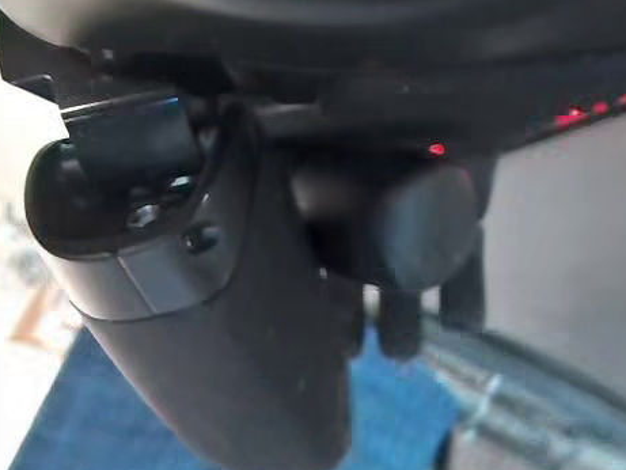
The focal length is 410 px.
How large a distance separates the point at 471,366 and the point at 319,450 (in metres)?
0.300

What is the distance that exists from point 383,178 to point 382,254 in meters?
0.014

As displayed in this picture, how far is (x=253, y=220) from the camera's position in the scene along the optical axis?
63 millimetres

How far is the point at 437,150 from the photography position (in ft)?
0.235

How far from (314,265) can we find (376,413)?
0.779 ft

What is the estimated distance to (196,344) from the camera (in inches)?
2.48

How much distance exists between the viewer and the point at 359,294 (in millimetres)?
109

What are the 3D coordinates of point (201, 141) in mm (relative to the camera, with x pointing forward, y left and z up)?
(60, 15, 12)

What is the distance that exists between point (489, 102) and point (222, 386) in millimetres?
60

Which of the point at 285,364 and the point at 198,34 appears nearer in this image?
the point at 198,34

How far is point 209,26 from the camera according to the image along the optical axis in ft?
0.164

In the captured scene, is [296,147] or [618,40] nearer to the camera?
[618,40]

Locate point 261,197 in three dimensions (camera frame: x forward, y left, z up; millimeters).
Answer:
(65, 8, 6)

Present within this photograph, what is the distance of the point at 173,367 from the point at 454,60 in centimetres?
6.0

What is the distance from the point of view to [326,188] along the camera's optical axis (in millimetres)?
78

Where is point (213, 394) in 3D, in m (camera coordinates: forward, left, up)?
(0.069, 0.017, -0.027)

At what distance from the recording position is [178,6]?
4.8 centimetres

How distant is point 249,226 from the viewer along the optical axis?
2.44 inches

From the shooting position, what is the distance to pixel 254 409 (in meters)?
0.072

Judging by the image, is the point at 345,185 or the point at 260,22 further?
the point at 345,185
